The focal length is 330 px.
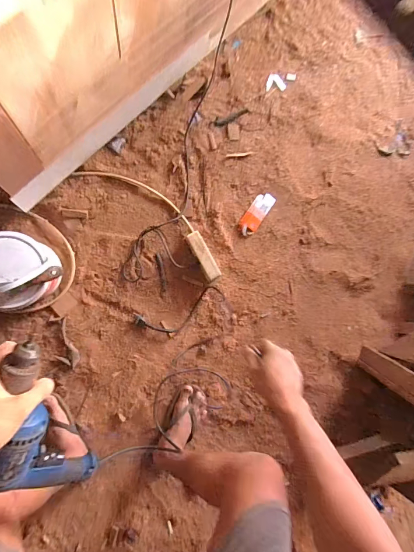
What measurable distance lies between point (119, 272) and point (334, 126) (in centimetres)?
90.8

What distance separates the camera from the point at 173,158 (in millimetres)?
1035

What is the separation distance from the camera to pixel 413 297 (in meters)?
1.143

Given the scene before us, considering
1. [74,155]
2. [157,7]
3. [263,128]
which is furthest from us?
[263,128]

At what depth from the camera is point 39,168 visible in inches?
31.77

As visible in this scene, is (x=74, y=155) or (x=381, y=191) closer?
(x=74, y=155)

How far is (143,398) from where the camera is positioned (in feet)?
3.364

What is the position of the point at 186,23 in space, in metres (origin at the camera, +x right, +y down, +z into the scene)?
(-0.053, -0.664, 0.867)

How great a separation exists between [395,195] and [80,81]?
1134 millimetres

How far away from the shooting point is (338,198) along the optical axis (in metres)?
1.174

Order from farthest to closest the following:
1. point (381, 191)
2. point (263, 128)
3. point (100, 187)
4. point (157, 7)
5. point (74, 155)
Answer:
1. point (381, 191)
2. point (263, 128)
3. point (100, 187)
4. point (74, 155)
5. point (157, 7)

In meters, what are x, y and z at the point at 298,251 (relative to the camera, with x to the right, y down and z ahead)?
(0.316, -0.085, 1.137)

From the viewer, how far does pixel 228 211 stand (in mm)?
1072

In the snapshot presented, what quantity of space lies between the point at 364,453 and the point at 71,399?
0.924 metres

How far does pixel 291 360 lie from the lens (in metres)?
0.568

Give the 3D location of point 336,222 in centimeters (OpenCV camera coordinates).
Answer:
(46.4, -19.3, 118.1)

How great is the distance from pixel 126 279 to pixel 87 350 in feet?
0.797

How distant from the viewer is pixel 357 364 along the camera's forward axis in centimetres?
111.1

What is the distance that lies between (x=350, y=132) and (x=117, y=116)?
824 mm

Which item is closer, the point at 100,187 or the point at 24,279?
the point at 24,279

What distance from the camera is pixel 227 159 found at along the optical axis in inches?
42.21

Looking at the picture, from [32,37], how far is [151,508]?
1239 mm

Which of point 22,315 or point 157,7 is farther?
point 22,315
